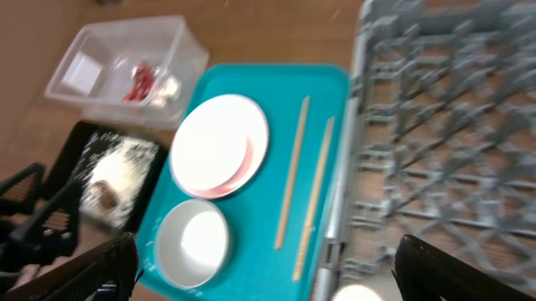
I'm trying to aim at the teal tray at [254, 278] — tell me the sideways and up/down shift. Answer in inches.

left: 0.7 in, then down: 9.9 in

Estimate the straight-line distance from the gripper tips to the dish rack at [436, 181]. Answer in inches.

12.4 in

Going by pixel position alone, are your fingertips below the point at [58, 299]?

no

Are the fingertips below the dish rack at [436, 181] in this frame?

yes

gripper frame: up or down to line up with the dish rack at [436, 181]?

down

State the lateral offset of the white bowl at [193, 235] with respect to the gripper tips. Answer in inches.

left: 4.7 in

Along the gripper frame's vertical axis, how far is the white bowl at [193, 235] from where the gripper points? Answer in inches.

down: 9.3 in

